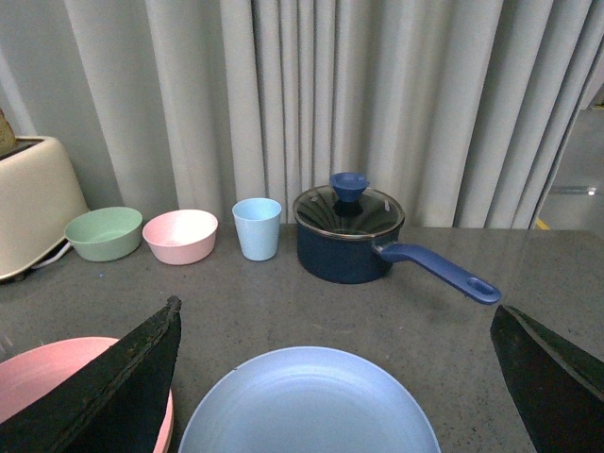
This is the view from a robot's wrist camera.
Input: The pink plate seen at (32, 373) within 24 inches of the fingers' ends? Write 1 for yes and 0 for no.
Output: 1
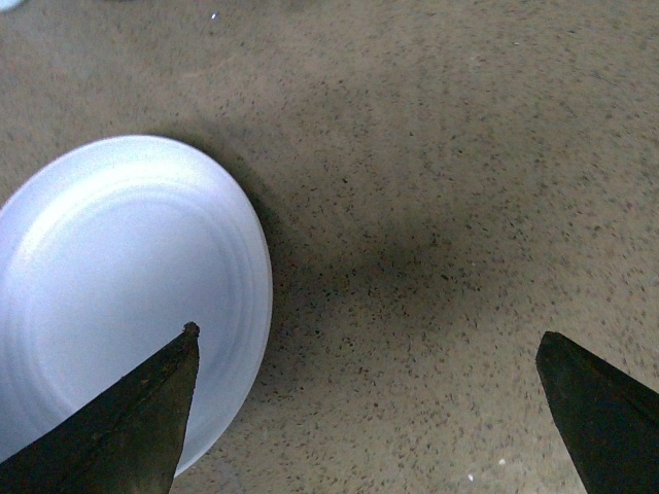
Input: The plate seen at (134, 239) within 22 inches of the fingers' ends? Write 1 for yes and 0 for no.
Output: 1
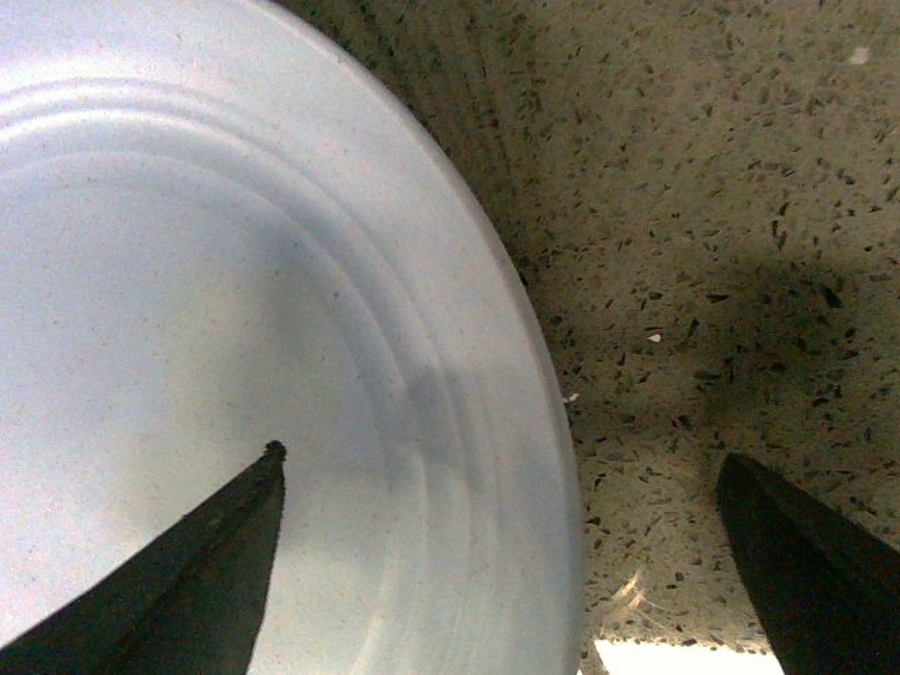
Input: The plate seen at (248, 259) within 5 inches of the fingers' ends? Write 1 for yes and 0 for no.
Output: 1
